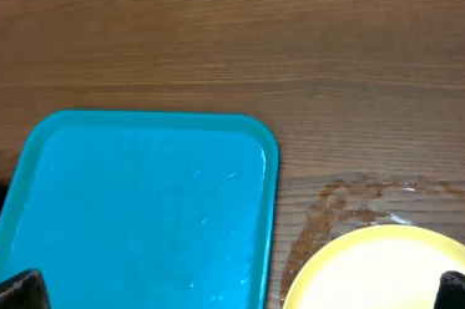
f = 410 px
What is the forward (approach-axis) distance from the jaw tips to the tray at pixel [131, 232]?

26.9 centimetres.

Is the plate at pixel [392, 294] beyond where the jaws end up after a 8 centimetres advance along their pointing direction?

Yes.

Is the plate at pixel [392, 294] leftward or rightward of the gripper?

Right.

For alignment with the tray at pixel [131, 232], would you move the gripper left or right?

Left.

According to the camera on the gripper, do we move up or down to point at the plate at pixel [392, 294]?

Down.

